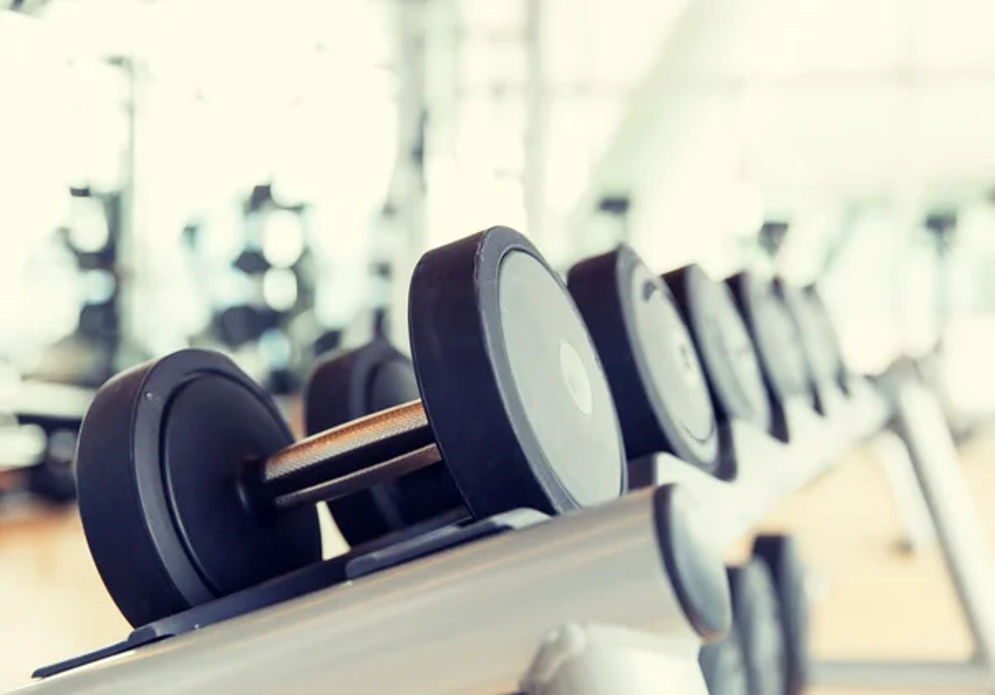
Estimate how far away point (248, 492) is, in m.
0.58
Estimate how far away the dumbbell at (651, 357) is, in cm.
71.3
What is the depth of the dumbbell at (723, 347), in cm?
92.8
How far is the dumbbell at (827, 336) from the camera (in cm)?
149.2
